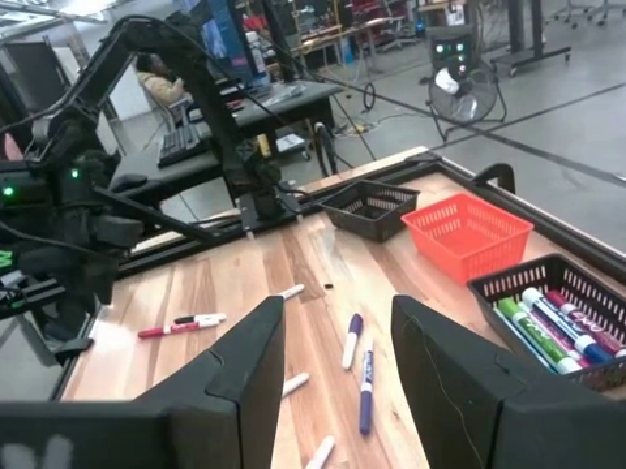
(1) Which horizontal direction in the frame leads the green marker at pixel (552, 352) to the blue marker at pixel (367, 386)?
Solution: left
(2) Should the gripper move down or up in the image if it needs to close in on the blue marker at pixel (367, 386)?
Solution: down
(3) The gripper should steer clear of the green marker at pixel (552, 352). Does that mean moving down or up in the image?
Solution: up
